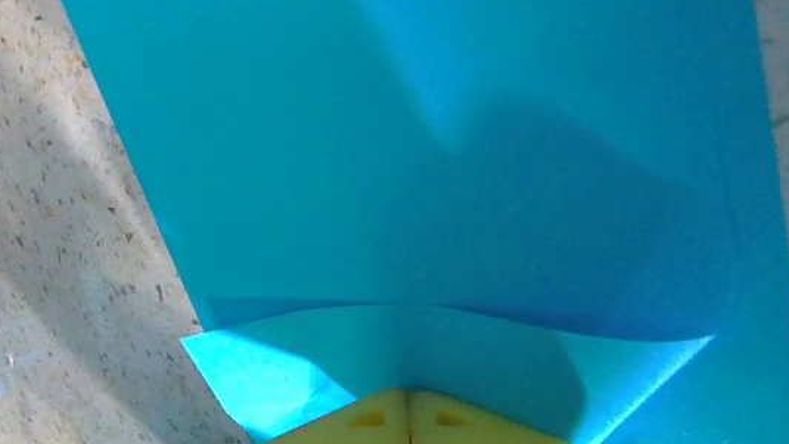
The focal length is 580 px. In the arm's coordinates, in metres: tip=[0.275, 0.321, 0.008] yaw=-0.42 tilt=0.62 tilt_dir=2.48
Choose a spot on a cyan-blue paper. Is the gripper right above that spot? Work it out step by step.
Cyan-blue paper: pixel (434, 92)
Going straight down, the gripper lands at: (416, 416)
Offset right in the image ≈ 0.004 m
Offset up in the image ≈ 0.052 m
Image right, in the arm's axes = (cos(yaw), sin(yaw)) = (cos(-0.42), sin(-0.42)) = (0.913, -0.408)
Image up, in the arm's axes = (-sin(yaw), cos(yaw)) = (0.408, 0.913)
Move = offset right × image right + offset up × image up = 0.004 × (0.913, -0.408) + 0.052 × (0.408, 0.913) = (0.025, 0.046) m
Goal = tip + move = (0.275, 0.321) + (0.025, 0.046) = (0.300, 0.367) m
Distance to move = √(0.025² + 0.046²) = 0.052 m
Lined up (within 0.02 m)? 0.052 ≥ 0.02, so no
